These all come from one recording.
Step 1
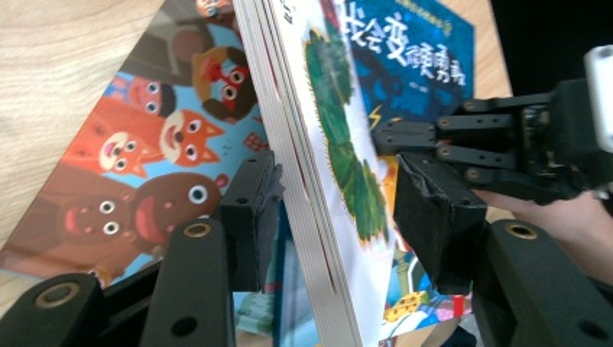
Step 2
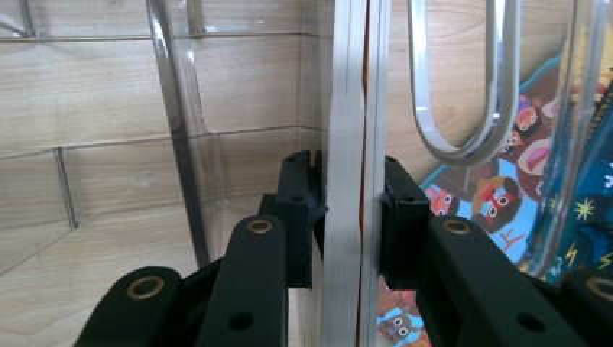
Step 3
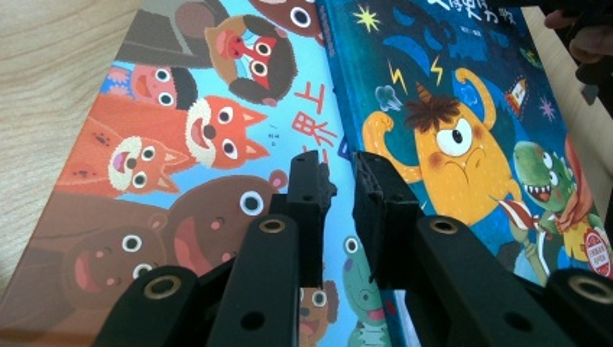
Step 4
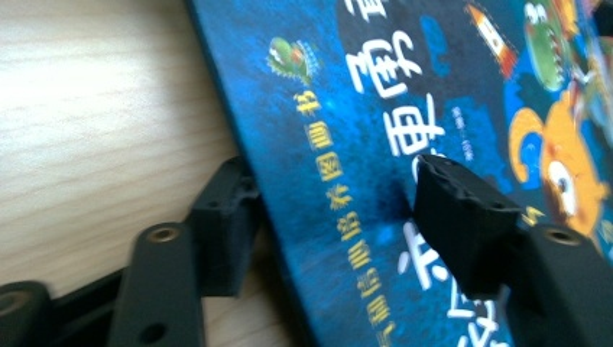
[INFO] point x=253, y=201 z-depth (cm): 7.8
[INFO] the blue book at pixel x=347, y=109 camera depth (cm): 9.6
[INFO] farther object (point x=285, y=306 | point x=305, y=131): point x=285, y=306
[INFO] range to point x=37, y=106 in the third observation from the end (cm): 16.7
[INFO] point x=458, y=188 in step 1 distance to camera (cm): 8.0
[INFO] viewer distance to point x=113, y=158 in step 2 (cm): 17.9
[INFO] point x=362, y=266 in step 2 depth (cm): 8.6
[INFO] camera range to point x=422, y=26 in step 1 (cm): 27.5
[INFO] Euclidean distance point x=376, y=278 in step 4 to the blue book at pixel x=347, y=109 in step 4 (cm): 5.1
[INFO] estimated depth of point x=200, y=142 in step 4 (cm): 10.0
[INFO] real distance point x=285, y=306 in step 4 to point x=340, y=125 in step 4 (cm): 6.5
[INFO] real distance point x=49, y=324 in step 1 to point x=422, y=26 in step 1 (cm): 30.9
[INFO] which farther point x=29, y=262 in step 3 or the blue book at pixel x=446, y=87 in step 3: blue book at pixel x=446, y=87 in step 3
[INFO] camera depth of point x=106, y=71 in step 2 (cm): 17.2
